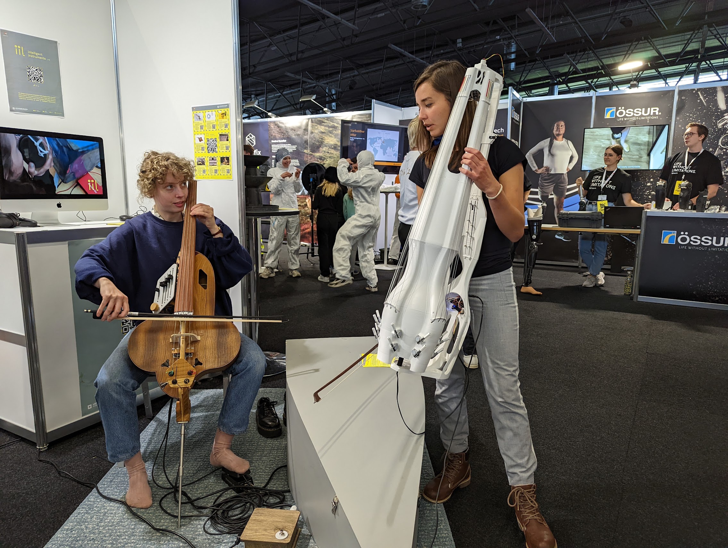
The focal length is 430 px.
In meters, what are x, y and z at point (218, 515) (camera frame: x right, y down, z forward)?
(-0.49, 0.81, 1.45)

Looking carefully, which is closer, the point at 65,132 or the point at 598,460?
the point at 598,460

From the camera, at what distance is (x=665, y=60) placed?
9.98m

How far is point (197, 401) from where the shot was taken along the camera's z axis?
2271 millimetres

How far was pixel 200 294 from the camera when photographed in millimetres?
1607

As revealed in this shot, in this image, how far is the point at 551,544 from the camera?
129 centimetres

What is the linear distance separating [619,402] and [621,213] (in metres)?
2.89

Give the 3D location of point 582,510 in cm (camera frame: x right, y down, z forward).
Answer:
(76, 82, 152)

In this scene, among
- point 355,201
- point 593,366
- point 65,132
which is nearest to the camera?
point 65,132

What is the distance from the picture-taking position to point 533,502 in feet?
4.37

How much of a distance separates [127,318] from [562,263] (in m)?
6.84

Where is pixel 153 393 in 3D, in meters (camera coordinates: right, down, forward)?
(-1.10, 0.62, 2.27)

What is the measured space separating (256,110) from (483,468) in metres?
16.2

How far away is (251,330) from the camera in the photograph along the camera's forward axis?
8.98 feet

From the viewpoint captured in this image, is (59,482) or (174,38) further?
(174,38)

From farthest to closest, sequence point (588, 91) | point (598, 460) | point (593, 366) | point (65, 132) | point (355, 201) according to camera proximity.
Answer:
1. point (588, 91)
2. point (355, 201)
3. point (593, 366)
4. point (65, 132)
5. point (598, 460)

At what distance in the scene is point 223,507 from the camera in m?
1.50

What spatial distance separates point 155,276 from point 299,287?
3.61 meters

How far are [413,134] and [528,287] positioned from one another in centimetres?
411

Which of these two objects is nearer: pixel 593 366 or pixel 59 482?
pixel 59 482

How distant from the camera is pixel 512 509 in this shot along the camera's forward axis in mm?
1511

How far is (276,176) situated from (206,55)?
4.31m

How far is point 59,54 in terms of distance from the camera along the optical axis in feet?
7.48
